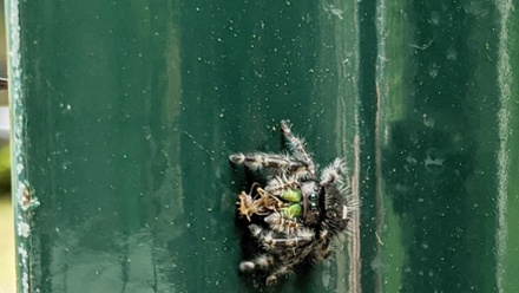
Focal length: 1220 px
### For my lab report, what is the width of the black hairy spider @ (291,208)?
~15 mm

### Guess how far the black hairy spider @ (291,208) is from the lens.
~129 mm

